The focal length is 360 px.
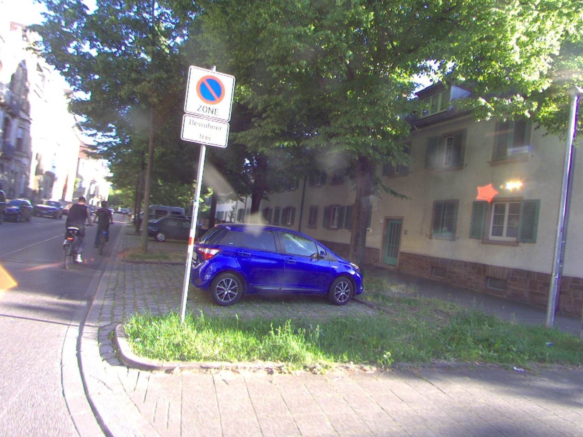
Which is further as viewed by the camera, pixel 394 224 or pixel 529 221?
pixel 394 224

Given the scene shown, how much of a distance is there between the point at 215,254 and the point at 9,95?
31.4 meters

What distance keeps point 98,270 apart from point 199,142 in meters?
6.99

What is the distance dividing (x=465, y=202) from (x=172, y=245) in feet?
51.8

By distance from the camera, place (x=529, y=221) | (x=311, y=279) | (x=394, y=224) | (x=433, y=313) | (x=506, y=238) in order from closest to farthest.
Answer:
1. (x=311, y=279)
2. (x=433, y=313)
3. (x=529, y=221)
4. (x=506, y=238)
5. (x=394, y=224)

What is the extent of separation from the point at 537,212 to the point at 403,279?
5279mm

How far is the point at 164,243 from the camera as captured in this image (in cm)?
2089

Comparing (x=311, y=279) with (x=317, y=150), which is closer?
(x=311, y=279)

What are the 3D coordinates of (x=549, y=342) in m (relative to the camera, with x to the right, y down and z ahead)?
(4.47, 2.07, 6.10)

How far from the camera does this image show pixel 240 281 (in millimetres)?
6824

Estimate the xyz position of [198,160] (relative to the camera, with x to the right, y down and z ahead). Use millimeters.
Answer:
(-3446, -2045, 13387)

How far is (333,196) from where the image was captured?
75.5 feet

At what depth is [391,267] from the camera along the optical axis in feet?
57.2

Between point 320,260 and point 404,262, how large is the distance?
10.2 m

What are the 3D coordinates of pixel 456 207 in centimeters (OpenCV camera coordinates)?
(655, -43, 1420)

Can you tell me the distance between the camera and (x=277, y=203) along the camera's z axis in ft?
104

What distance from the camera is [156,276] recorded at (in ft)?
31.4

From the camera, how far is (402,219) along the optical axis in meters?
17.0

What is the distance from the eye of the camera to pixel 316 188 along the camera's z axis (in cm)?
2518

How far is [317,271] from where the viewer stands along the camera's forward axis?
23.8ft

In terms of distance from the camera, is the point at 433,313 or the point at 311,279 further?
the point at 433,313

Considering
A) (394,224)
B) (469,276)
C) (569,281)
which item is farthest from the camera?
(394,224)

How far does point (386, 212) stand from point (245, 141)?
10686 millimetres
